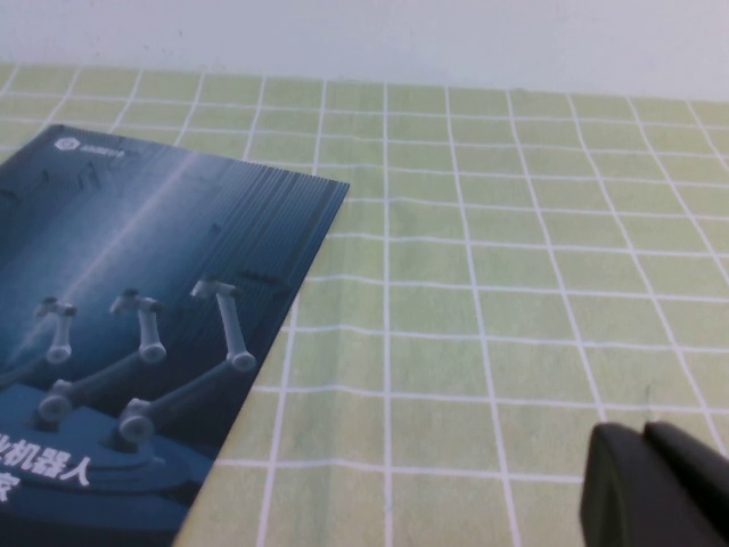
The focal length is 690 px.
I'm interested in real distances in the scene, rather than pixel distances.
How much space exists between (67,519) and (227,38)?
0.40 meters

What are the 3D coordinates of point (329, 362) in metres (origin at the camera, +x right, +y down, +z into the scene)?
(-0.015, 0.035, 0.323)

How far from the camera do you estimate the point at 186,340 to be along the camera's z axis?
32.6 centimetres

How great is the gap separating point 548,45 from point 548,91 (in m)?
0.04

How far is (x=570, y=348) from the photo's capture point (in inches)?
13.41

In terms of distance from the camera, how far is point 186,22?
0.54 metres

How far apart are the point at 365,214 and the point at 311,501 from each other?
0.20 m

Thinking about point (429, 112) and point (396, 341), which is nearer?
point (396, 341)

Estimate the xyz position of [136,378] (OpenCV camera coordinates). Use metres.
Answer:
(-0.100, 0.040, 0.306)

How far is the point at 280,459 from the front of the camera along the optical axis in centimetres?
28.1

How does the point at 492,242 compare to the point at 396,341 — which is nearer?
the point at 396,341

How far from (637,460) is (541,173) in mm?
390

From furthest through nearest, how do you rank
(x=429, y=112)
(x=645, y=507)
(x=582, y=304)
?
(x=429, y=112) > (x=582, y=304) > (x=645, y=507)

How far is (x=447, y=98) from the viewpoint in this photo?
0.55 meters

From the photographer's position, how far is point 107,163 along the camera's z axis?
0.44 meters

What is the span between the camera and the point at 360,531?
0.850ft

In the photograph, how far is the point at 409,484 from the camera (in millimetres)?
275

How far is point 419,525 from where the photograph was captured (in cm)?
26.2

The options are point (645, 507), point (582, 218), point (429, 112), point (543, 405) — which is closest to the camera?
point (645, 507)

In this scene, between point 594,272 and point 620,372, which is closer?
point 620,372

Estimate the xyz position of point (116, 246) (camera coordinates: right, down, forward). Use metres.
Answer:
(-0.133, -0.023, 0.376)

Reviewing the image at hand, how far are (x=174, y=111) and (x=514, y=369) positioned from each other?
0.32 meters

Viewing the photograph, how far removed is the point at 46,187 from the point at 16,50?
0.21m
